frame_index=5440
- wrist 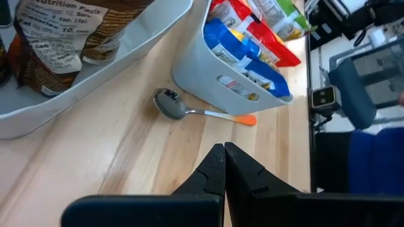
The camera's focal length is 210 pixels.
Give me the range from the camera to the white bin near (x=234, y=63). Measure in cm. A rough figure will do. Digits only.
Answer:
19
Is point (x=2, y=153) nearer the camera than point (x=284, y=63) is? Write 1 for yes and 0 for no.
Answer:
1
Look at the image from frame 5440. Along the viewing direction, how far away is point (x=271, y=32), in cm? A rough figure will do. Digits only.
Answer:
22
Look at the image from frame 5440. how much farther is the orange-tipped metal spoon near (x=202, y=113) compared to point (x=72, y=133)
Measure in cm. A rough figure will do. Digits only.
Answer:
8
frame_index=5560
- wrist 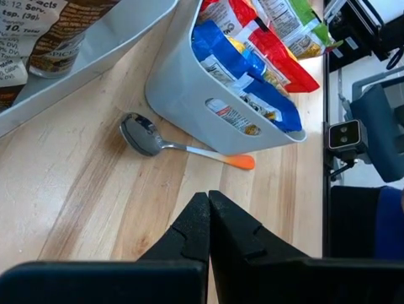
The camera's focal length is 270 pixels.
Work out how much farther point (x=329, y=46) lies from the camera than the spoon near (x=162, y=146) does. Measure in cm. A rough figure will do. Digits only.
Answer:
4
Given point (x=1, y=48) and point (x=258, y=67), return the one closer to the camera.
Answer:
point (x=1, y=48)
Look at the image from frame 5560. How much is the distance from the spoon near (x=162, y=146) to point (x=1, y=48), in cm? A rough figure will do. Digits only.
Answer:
14
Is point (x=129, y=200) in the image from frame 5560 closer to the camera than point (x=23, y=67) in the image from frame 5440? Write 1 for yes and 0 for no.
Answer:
0
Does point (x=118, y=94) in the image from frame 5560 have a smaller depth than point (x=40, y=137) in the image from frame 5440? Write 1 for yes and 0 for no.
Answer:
0
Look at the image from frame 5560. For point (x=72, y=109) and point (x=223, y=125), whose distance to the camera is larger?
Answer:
point (x=223, y=125)
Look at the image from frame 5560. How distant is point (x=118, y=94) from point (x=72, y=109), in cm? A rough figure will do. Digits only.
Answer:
4
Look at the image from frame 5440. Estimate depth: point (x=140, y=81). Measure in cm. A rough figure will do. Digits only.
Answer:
22
